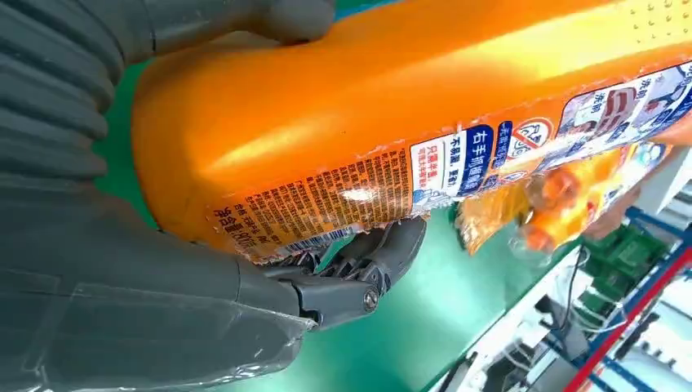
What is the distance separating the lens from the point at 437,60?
0.304 ft

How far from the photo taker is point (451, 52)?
0.303ft

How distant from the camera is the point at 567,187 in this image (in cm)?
40.6

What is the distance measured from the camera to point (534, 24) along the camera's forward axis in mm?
94

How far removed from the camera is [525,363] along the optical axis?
0.92m

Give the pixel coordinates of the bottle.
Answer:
[367, 114]

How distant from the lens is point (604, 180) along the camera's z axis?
0.43m

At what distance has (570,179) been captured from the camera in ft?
1.31
